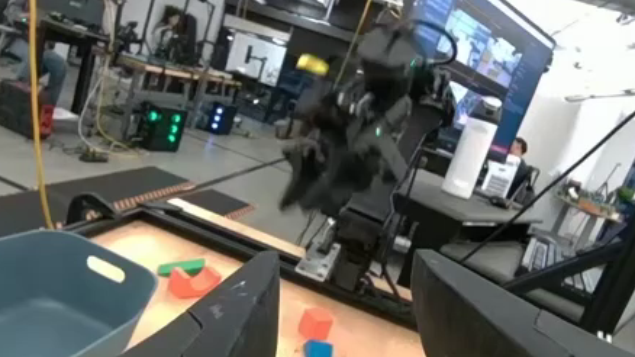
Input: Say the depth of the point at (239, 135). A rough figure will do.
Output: About 20 feet.
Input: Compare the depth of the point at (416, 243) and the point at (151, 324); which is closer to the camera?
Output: The point at (151, 324).
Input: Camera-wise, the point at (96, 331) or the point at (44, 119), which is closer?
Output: The point at (96, 331).
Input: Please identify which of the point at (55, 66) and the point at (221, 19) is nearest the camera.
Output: The point at (55, 66).
